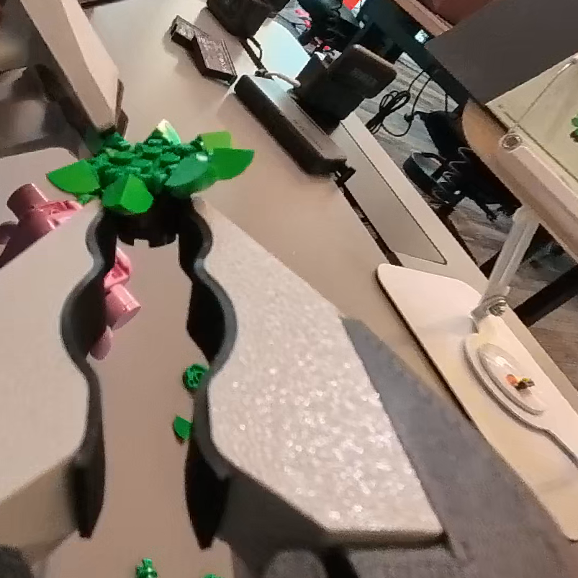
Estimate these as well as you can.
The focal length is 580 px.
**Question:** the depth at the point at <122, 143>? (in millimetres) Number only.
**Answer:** 137

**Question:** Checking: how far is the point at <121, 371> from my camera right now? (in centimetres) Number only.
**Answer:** 26.2

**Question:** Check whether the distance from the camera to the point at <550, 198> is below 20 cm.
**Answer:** no

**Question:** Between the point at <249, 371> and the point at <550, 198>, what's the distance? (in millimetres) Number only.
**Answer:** 371

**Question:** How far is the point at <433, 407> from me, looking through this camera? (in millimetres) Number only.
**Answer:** 86

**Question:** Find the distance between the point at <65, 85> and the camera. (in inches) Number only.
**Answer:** 5.6

